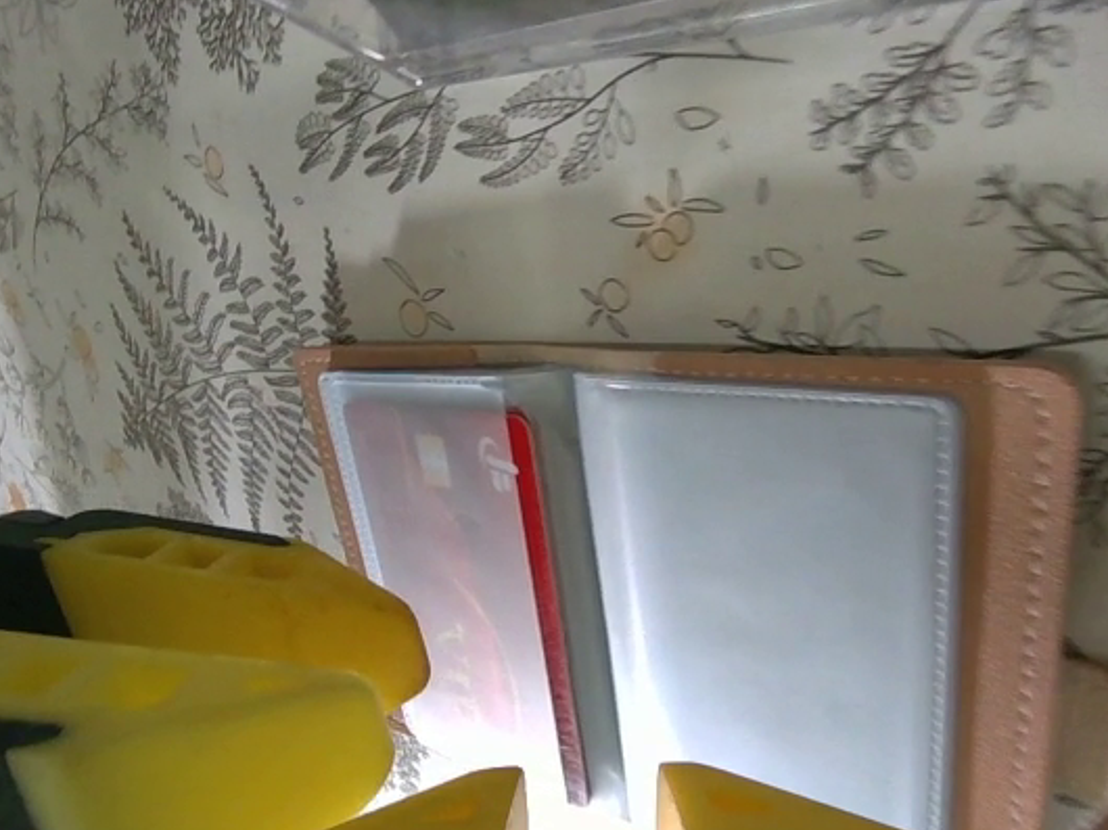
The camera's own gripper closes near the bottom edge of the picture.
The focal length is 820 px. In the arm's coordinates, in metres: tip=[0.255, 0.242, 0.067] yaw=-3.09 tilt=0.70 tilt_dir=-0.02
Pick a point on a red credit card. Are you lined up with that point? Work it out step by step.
Red credit card: at (519, 429)
Going straight down, the gripper lands at: (778, 634)
Gap right in the image ≈ -0.050 m
Gap up in the image ≈ 0.025 m
Image right, in the arm's axes = (cos(yaw), sin(yaw)) = (cos(-3.09), sin(-3.09)) = (-0.999, -0.052)
Image up, in the arm's axes = (-sin(yaw), cos(yaw)) = (0.052, -0.999)
Move = gap right × image right + gap up × image up = -0.050 × (-0.999, -0.052) + 0.025 × (0.052, -0.999) = (0.051, -0.022) m
Goal = tip + move = (0.255, 0.242) + (0.051, -0.022) = (0.306, 0.220) m
Distance to move = √(0.051² + (-0.022)²) = 0.056 m
Lined up (within 0.02 m)? 0.056 ≥ 0.02, so no
